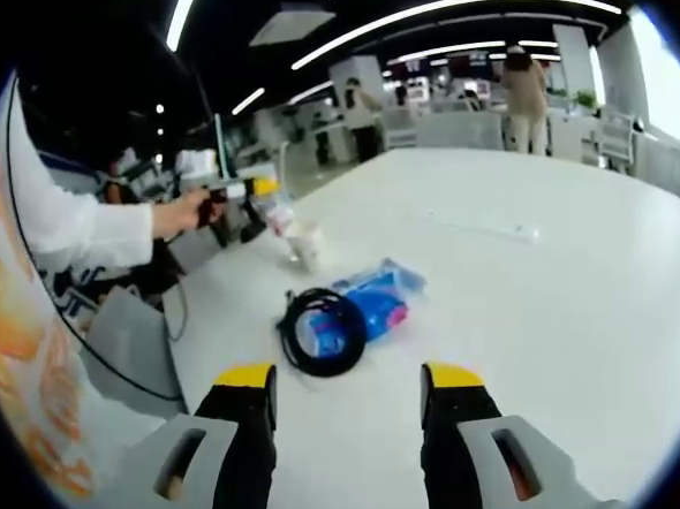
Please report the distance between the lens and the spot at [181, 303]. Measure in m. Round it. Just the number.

0.52

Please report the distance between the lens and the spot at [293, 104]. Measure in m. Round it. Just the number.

4.27

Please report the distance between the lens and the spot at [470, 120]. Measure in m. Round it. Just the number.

0.86

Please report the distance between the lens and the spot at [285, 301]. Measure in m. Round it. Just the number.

0.42

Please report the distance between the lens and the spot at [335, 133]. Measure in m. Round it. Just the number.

4.07

